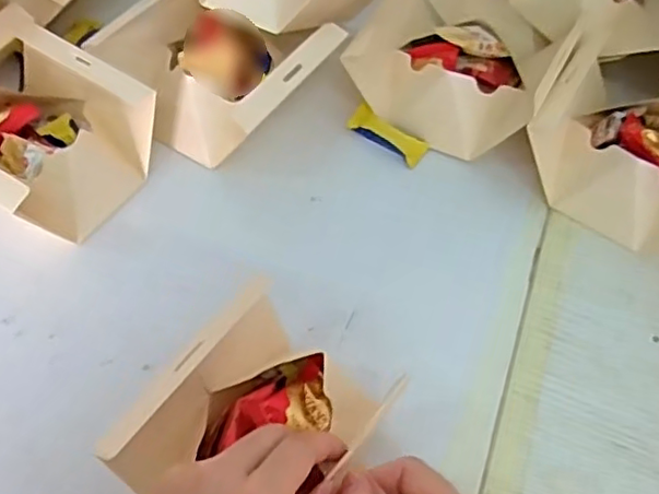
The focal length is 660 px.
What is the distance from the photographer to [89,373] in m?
0.42

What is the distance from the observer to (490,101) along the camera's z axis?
1.687ft

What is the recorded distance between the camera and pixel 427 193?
0.52m

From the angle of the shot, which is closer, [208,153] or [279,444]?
[279,444]

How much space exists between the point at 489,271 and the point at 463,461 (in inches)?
5.48

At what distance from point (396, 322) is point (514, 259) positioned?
0.10 m

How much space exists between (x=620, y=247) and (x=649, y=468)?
161 millimetres

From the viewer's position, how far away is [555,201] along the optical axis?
502mm

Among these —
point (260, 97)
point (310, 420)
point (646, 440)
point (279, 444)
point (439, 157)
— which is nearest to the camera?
point (279, 444)

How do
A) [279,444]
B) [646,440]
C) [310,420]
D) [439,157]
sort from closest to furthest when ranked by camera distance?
[279,444] → [310,420] → [646,440] → [439,157]

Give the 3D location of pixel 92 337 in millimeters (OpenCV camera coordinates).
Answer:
(-154, 59, 434)

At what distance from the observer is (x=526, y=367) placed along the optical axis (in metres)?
0.44

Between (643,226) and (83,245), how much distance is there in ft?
1.32

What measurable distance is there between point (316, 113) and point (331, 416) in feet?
0.87

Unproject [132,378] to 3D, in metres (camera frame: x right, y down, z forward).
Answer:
(-0.123, 0.083, 0.419)

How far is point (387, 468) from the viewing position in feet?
1.04

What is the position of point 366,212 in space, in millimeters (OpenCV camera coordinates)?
(29, -26, 507)

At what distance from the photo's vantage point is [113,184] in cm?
48.1

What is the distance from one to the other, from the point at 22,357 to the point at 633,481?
38.6 centimetres

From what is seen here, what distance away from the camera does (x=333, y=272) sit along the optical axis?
1.577 feet

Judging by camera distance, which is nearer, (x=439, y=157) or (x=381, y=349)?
(x=381, y=349)

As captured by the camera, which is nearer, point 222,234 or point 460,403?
point 460,403

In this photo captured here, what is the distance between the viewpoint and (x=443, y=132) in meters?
0.52
